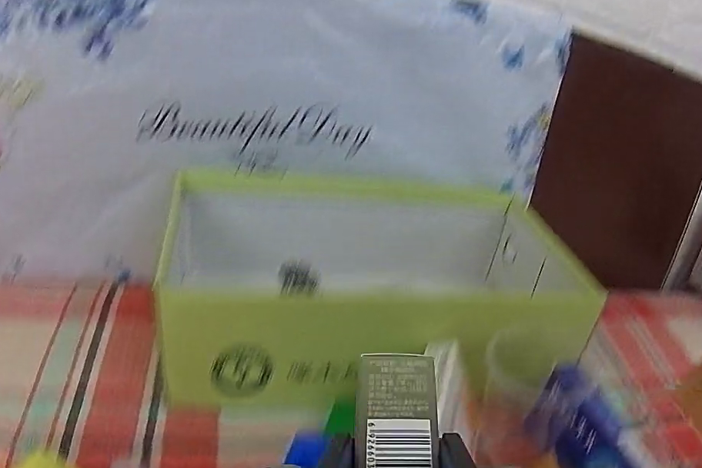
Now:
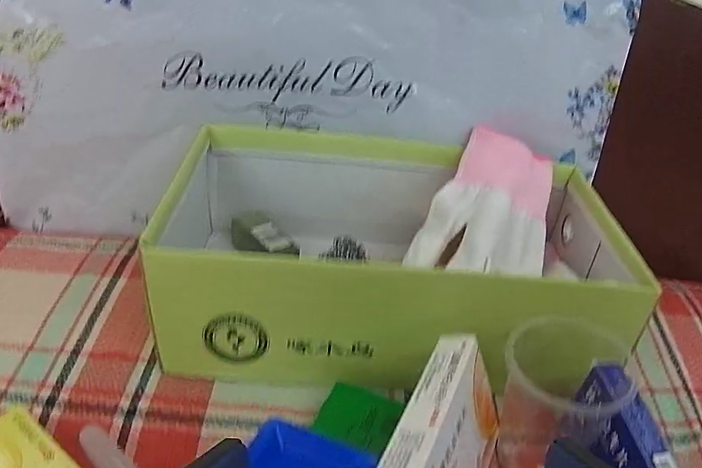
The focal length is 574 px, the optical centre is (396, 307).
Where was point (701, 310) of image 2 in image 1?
[634, 312]
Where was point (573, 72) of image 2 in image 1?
[510, 111]
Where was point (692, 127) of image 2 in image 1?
[615, 152]
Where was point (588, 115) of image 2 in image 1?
[524, 148]
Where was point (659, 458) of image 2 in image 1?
[622, 441]
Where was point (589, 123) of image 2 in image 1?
[525, 156]
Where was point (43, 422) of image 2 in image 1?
[62, 464]
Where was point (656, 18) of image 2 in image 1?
[583, 59]
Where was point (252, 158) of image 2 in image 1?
[224, 201]
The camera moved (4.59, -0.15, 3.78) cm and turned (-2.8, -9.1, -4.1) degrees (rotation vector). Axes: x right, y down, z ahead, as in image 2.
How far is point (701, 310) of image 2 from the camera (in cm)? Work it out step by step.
In image 1: (634, 312)
Lens distortion: too large to triangulate
Depth ≈ 44.6 cm
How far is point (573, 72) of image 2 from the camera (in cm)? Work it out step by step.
In image 1: (510, 111)
Lens distortion: too large to triangulate
Depth ≈ 37.5 cm
